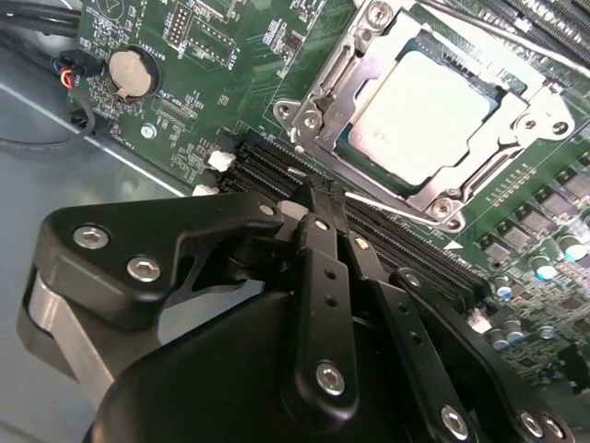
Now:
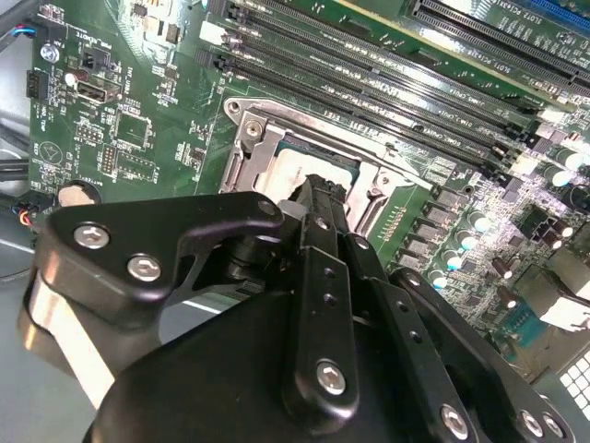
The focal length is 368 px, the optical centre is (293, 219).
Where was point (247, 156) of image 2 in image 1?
[358, 54]
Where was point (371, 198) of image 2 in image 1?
[501, 146]
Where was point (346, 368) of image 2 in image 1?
on the gripper
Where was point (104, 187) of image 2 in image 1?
[166, 63]
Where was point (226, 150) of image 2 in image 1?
[331, 42]
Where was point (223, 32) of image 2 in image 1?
out of view
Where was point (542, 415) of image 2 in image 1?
on the gripper
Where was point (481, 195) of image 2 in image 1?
out of view
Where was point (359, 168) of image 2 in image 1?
[500, 100]
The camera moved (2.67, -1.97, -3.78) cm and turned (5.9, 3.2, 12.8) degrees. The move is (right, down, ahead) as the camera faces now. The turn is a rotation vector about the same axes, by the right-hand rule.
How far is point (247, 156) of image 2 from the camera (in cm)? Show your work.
Same point in image 1: (358, 54)
Lens distortion: small
Corrected for the turn = (358, 54) rotated by (-5.9, -3.2, -12.8) degrees = (303, 91)
Disparity in y = 91 - 156 = -65 px
Pixels from centre = 91 - 219 = -128 px
Depth = (focal length × move down - pixels from centre × move ahead) / disparity = (368 × (-1.97) - (-128) × (-3.78)) / (-65) = (-724.96 - 483.84) / (-65) = -1208.8 / (-65) = 18.6 cm
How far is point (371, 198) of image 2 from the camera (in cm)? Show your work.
Same point in image 1: (501, 146)
Lens distortion: small
Corrected for the turn = (501, 146) rotated by (-5.9, -3.2, -12.8) degrees = (455, 146)
Disparity in x = 455 - 371 = 84 px
Pixels from centre = 455 - 293 = 162 px
Depth = (focal length × move right - pixels from centre × move ahead) / disparity = (368 × 2.67 - 162 × (-3.78)) / 84 = (982.56 - (-612.36)) / 84 = 1594.92 / 84 = 19.0 cm
